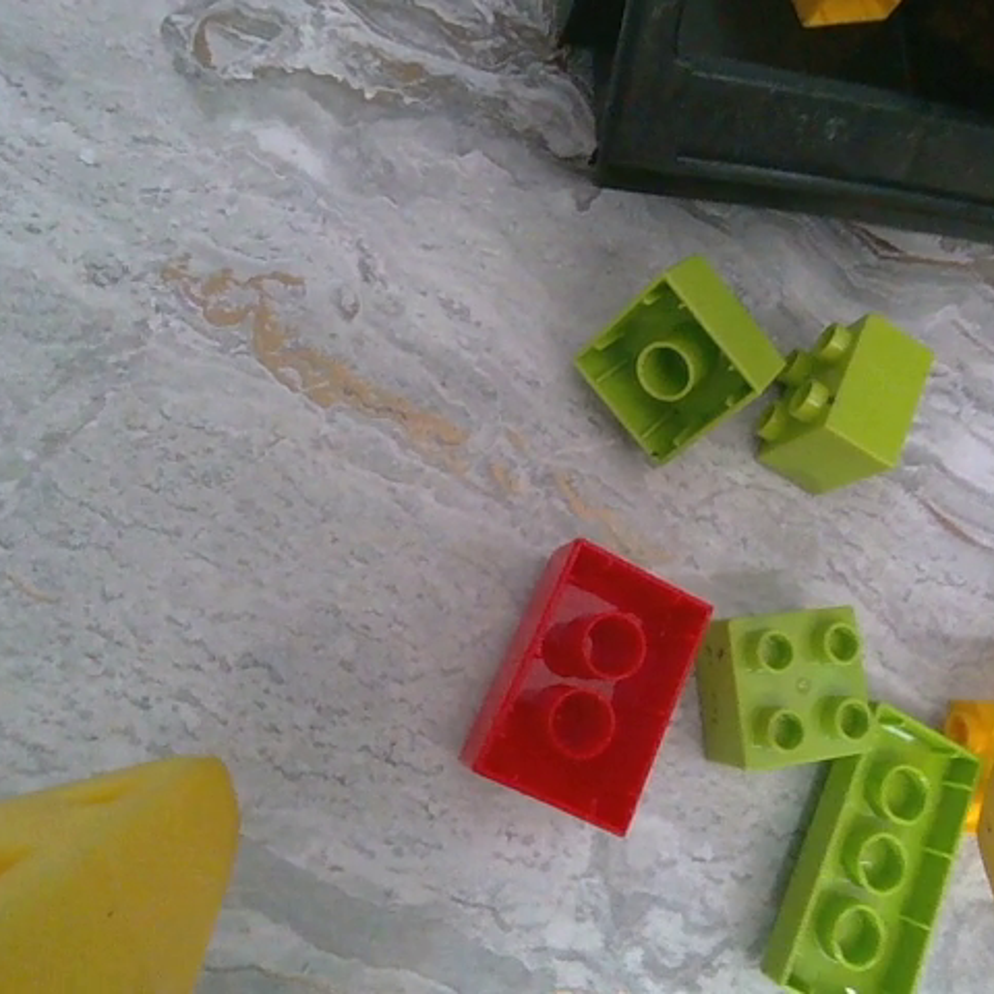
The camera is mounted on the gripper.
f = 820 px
How far is the table near (235, 456) located from the long lime brick near (872, 845)? Round it.
About 0.16 m.

Grasp planning: width of the lime square brick near (787, 686)? Round it.
Around 0.04 m, I'd say.

